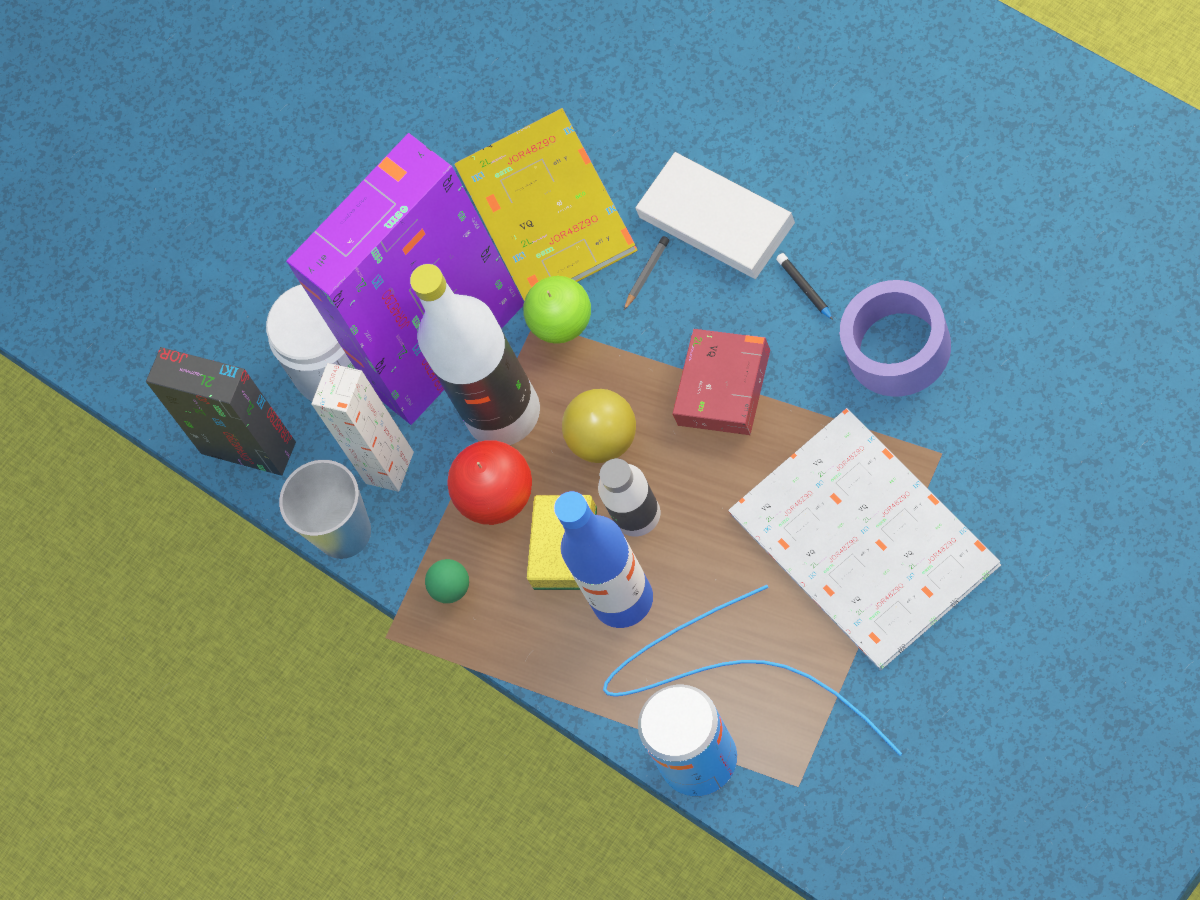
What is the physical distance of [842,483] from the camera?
12.044 feet

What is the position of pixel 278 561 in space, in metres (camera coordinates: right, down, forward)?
(-0.375, 0.130, 4.484)

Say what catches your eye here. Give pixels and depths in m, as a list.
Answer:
- ball (447, 581): 3.683 m

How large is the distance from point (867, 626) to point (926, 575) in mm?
74

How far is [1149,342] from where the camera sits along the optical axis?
3.673m

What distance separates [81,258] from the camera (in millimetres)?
3963

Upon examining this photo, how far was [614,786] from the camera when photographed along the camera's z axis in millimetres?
4284

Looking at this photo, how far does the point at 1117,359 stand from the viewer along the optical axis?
12.052 ft

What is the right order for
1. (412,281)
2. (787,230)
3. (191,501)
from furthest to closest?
(191,501), (787,230), (412,281)

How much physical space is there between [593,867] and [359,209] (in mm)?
992

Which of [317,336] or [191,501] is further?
[191,501]

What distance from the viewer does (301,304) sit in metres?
3.760

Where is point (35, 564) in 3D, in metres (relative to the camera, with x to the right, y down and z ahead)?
(-0.668, 0.136, 4.550)

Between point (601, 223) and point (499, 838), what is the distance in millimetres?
808

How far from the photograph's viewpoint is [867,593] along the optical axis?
3.621 meters

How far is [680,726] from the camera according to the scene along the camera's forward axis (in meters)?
3.499

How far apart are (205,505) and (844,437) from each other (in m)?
1.099

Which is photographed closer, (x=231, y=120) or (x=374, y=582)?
(x=374, y=582)
